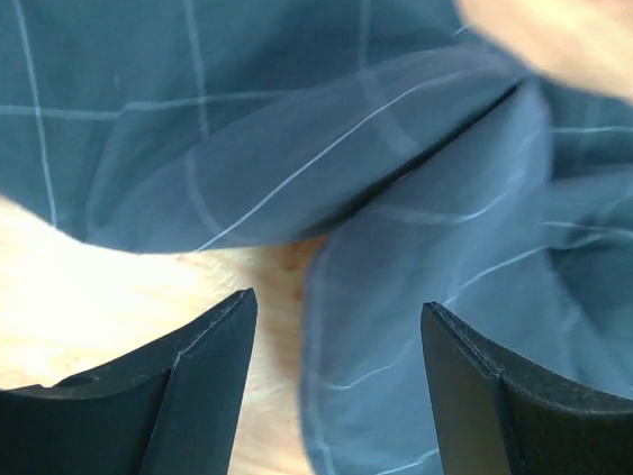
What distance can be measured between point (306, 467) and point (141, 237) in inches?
8.00

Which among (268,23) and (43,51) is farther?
(268,23)

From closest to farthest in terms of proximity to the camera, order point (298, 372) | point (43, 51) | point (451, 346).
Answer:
1. point (451, 346)
2. point (43, 51)
3. point (298, 372)

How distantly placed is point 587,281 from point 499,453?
23.5cm

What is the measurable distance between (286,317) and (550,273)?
16.9 cm

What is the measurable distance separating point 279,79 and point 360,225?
3.90 inches

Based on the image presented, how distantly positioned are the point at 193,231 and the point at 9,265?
0.100m

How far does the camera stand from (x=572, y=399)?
0.218 ft

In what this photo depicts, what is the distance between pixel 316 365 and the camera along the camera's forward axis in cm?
22.4

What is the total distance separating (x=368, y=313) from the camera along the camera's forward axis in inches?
8.64

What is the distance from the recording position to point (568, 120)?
0.300 m

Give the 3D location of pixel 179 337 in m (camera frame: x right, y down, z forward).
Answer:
(-0.032, 0.023, 0.103)

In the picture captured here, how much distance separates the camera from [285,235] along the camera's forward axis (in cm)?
24.5

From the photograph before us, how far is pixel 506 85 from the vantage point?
0.731 feet

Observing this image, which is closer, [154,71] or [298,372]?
[154,71]

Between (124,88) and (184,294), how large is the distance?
0.391 feet

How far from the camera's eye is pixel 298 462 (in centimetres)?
31.4

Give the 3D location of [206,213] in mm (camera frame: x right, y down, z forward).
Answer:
(-59, -12, 239)

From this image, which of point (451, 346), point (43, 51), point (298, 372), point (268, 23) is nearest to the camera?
point (451, 346)

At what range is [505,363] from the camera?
0.089 metres

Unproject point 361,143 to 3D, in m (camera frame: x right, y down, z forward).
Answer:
(0.023, -0.048, 0.226)

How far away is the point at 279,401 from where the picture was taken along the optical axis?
0.300m

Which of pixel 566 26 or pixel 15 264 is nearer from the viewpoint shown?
pixel 15 264
